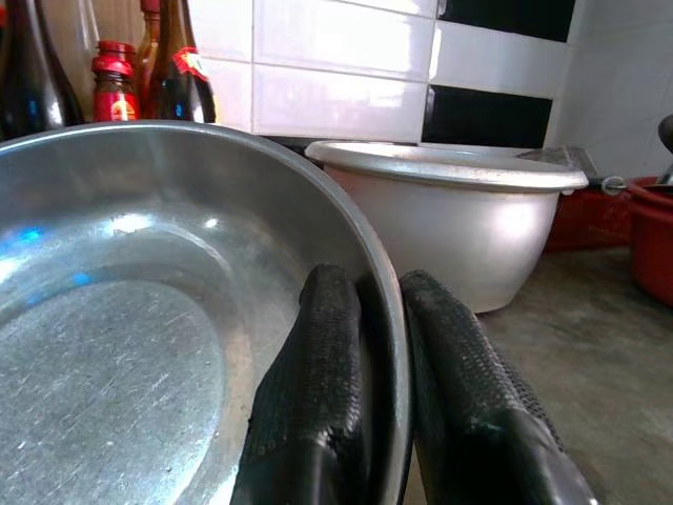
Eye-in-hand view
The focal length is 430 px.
<question>What distance is point [333, 54] from the camera at?</question>
<answer>Around 649mm.</answer>
<question>What distance is point [106, 379] from the camera at?</question>
<answer>Around 120mm.</answer>
<question>What distance is point [332, 193] from the camera at?</question>
<answer>Around 109mm.</answer>
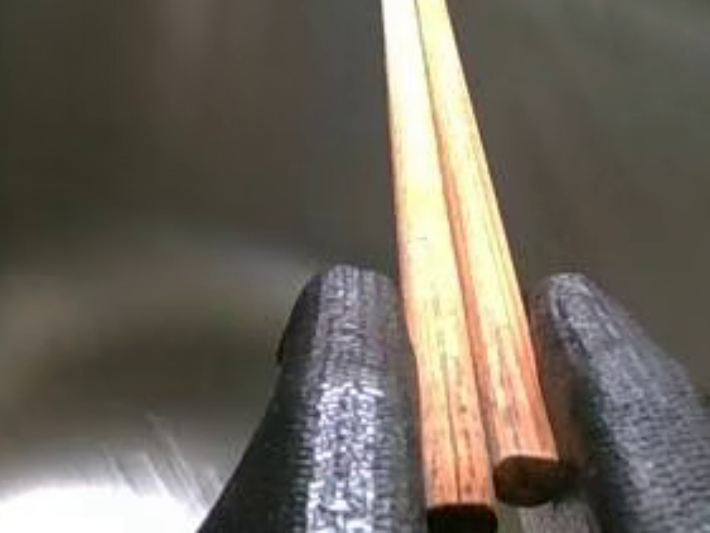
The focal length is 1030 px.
<question>What distance is point [531, 407] from the camera at?</question>
<answer>Around 85mm.</answer>
<question>What distance is point [615, 327] from the camera at?</question>
<answer>Around 88mm.</answer>
<question>What distance is point [306, 324] from the camera at?</question>
<answer>Around 89mm.</answer>
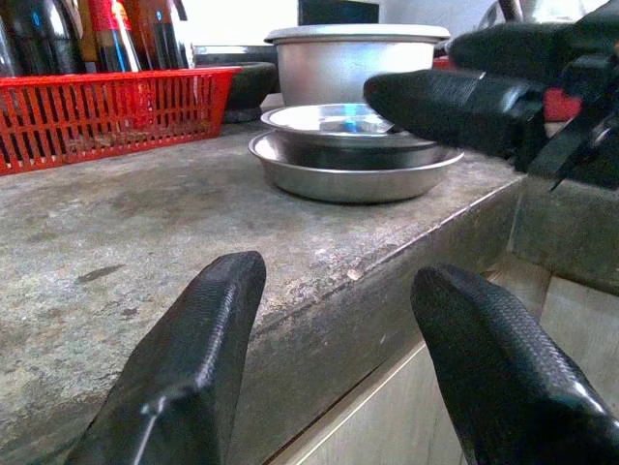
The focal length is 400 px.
<question>What distance is point [504, 357] from the camera at?</question>
<answer>Around 64mm.</answer>
<question>What distance is point [264, 156] from the camera at?</question>
<answer>Around 296mm.</answer>
<question>What distance is point [116, 304] from the camera at?</question>
<answer>Around 174mm.</answer>
